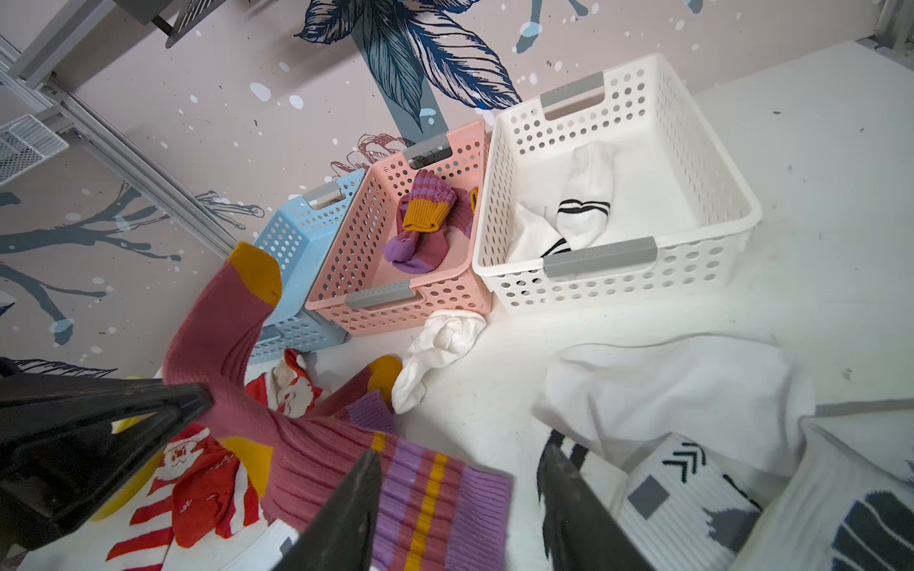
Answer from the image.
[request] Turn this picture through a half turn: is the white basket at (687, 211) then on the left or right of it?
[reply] left
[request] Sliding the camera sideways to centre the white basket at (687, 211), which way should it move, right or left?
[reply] right
